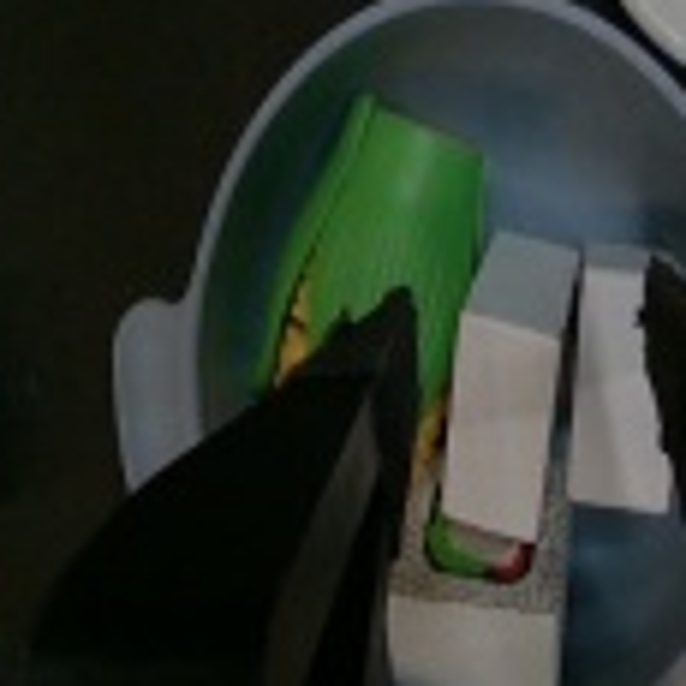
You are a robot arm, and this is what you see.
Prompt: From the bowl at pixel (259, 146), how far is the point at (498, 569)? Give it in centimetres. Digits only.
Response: 8.6

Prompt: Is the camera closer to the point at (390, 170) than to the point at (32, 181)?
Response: Yes

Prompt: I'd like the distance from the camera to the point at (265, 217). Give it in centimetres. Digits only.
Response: 21.5

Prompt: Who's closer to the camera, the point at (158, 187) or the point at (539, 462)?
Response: point at (539, 462)

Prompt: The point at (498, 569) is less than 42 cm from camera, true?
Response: Yes

